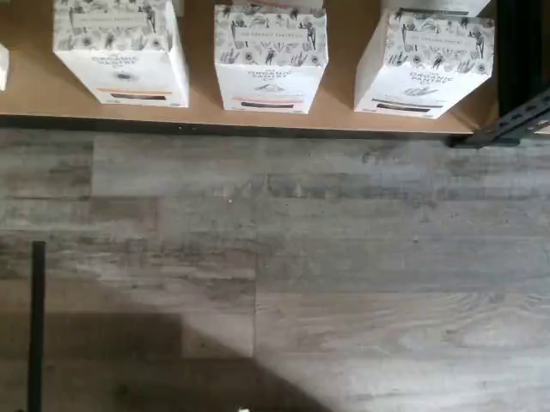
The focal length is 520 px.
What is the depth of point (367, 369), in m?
0.772
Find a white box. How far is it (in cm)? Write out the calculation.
Pixel: (271, 51)
Edge pixels: (215, 57), (327, 61)
Apparent span = sqrt((327 - 215)^2 + (61 - 57)^2) = 112 px
True span ≈ 12.0 cm
Depth = focal length * true span / apparent span = 520 * 12.0 / 112 = 55.7 cm
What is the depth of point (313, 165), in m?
0.802
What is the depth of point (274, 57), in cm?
55.4
